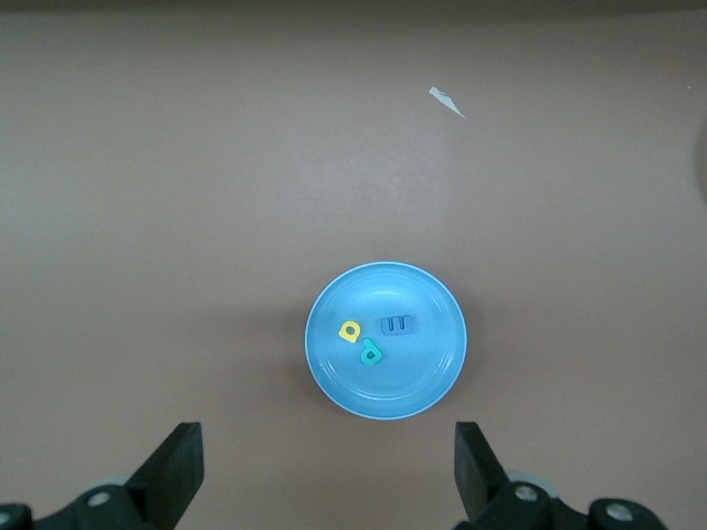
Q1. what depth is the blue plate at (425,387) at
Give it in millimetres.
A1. around 536 mm

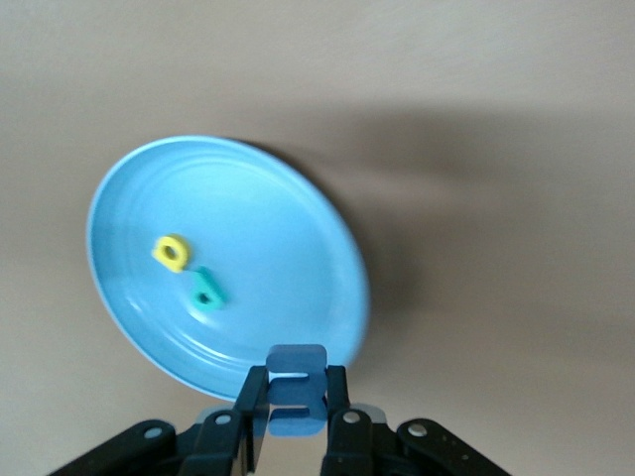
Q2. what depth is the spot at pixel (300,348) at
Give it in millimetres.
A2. around 150 mm

